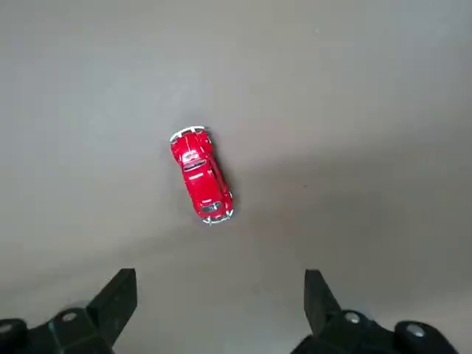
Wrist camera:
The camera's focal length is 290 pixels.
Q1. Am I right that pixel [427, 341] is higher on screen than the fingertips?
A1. No.

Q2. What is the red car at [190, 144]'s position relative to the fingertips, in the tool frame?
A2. Left: 1.9 in, then up: 2.8 in, then forward: 6.9 in.

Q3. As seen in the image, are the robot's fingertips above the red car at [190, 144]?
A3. No.

